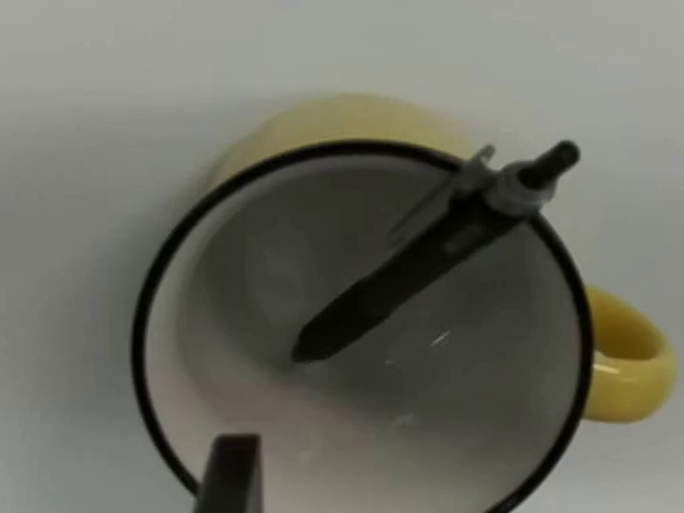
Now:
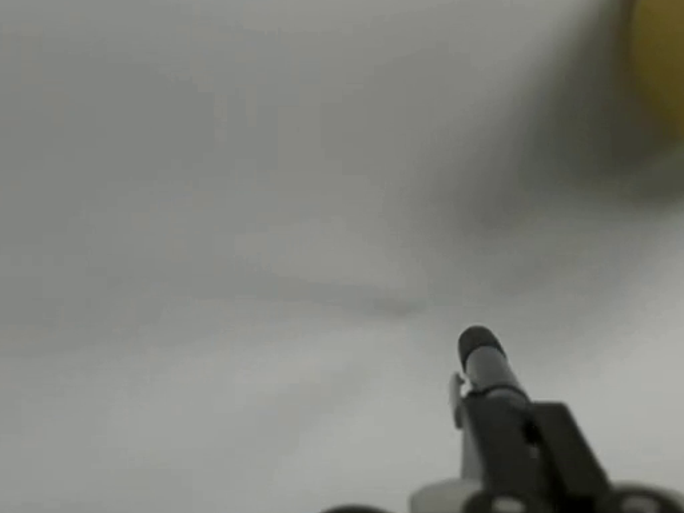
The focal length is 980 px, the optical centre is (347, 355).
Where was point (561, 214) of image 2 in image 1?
hidden
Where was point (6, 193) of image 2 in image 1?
out of view
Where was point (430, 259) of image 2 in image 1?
[1, 416]
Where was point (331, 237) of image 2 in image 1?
out of view
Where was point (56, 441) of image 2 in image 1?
out of view
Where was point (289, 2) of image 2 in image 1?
out of view
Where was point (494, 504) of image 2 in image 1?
on the gripper
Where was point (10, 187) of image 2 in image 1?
out of view
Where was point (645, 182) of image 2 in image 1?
hidden
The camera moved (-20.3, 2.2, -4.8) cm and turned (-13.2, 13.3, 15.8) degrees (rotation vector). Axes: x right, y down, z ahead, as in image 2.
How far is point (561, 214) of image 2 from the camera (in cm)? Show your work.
Match in image 1: hidden, so can't triangulate
Depth by eye ~ 33.2 cm
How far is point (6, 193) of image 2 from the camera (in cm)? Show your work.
Match in image 1: out of view, so can't triangulate
Depth by eye ~ 25.6 cm
